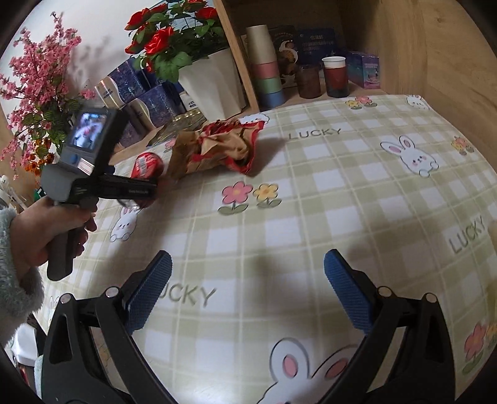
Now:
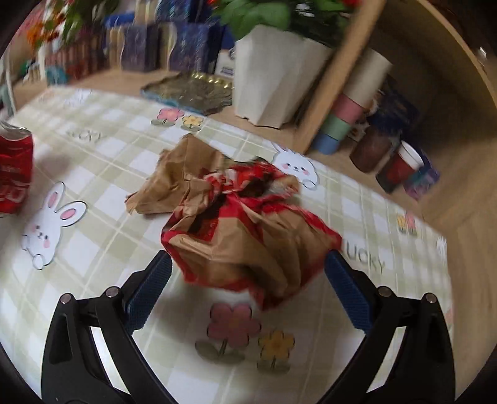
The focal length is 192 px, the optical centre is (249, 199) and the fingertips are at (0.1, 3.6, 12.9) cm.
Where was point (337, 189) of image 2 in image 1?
[284, 114]
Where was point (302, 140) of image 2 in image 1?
[253, 107]
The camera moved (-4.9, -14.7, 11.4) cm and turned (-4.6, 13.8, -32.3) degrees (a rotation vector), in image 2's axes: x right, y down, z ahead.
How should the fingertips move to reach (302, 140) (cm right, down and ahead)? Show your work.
Match in image 1: (253, 107)
Lens distortion: too large to triangulate
Depth by eye ≈ 31.3 cm
Right of the camera ≈ 9.3 cm
Down from the camera ≈ -10.1 cm
Offset = (right, down, depth) - fingertips = (9.3, -10.1, 31.3) - (0.1, 3.6, 12.9) = (9.2, -13.7, 18.4) cm
Is that point where the fingertips would close? no
